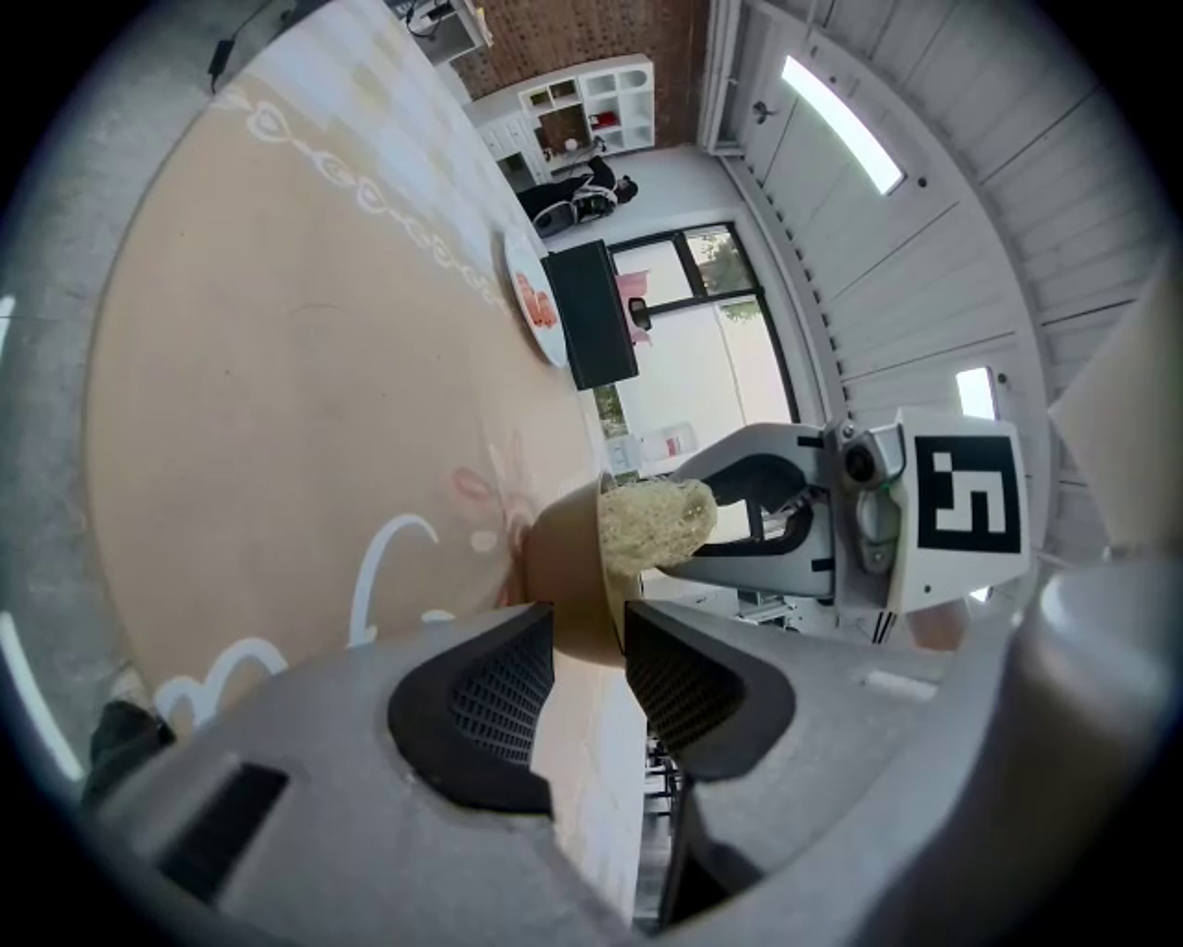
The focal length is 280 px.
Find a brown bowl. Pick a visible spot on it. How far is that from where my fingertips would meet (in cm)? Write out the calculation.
Where the fingertips would meet: pixel (611, 595), depth ~ 11.0 cm
Brown bowl: pixel (564, 566), depth ~ 11.2 cm
Forward = object depth - fingertip depth = 11.2 - 11.0 = 0.2 cm
Right of the fingertips ~ -2.0 cm
Down from the fingertips ~ -1.2 cm
Distance = sqrt(forward**2 + right**2 + down**2) = sqrt(0.2**2 + (-2.0)**2 + (-1.2)**2) = 2.3 cm
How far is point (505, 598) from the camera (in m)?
0.117
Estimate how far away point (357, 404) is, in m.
0.066
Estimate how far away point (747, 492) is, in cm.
17.2
